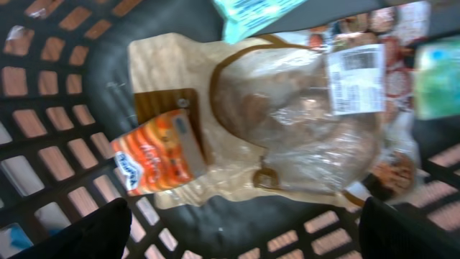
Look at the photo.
The physical width of the white label at (356, 63) comes out to 3.8 centimeters.
Relative to the camera, the light blue packet at (248, 14) sits at a depth of 17.1 centimeters.
To fit around the small orange packet at (159, 157), the fingers should spread 5.1 centimeters.
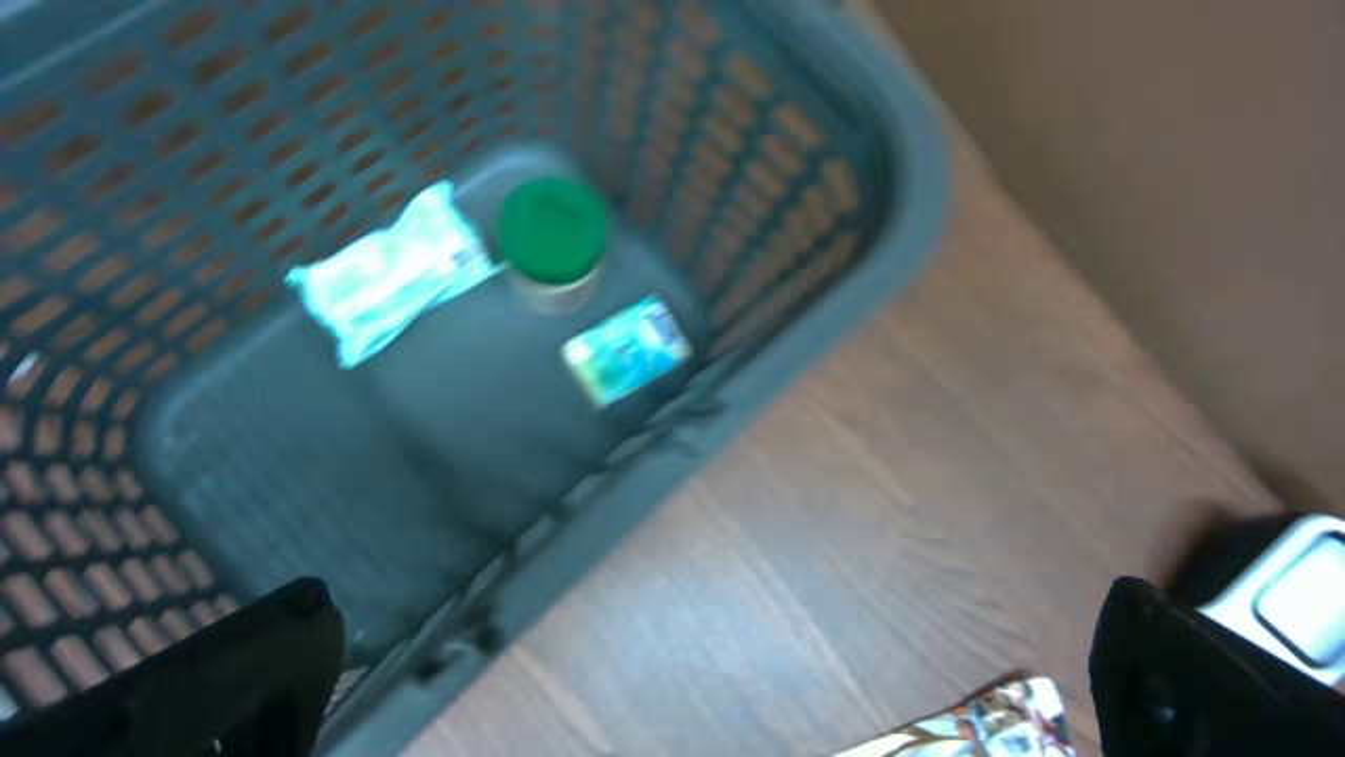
The physical width of the pale green packet at (633, 348) comes out to 5.2 centimeters.
Relative to the camera, the green-lidded jar at (553, 213) sits at a depth of 42.1 centimeters.
